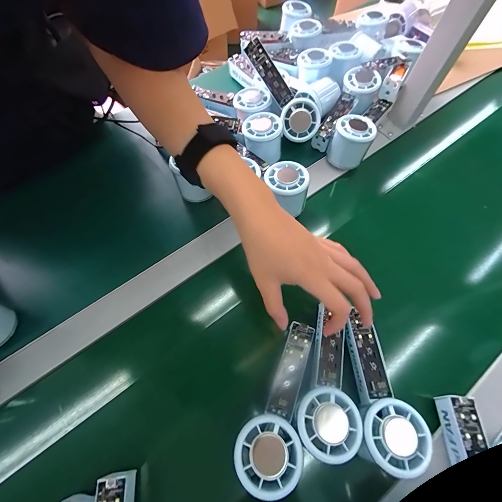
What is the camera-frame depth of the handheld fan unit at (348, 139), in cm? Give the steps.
Edges: (361, 115), (342, 170)
Actual size across the view ≈ 8.8 cm
Size in pixels = √((361 − 342)² + (170 − 115)²) = 58 px
Focal length ≈ 270 px
Depth = focal length × actual size / size in pixels = 270 × 8.8 / 58 = 41.0 cm
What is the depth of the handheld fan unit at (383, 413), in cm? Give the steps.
Edges: (372, 324), (390, 475)
Actual size across the view ≈ 15.3 cm
Size in pixels = √((390 − 372)² + (475 − 324)²) = 152 px
Depth = focal length × actual size / size in pixels = 270 × 15.3 / 152 = 27.2 cm
